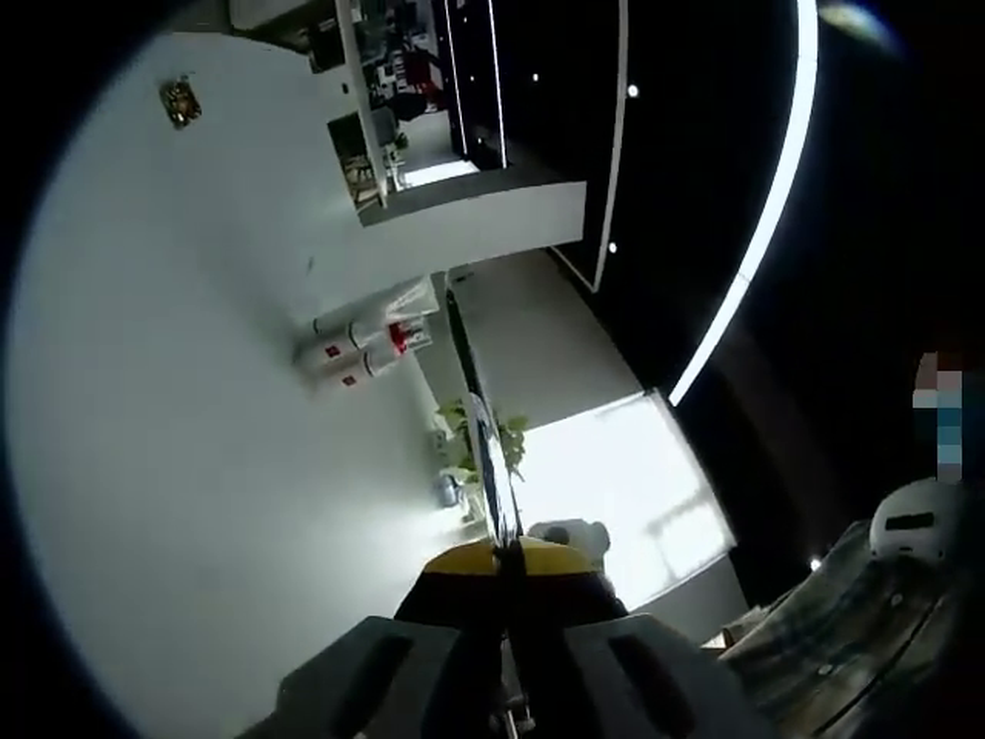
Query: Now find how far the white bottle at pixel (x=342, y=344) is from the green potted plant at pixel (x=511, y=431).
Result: around 992 mm
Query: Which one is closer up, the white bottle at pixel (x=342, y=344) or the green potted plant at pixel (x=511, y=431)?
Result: the white bottle
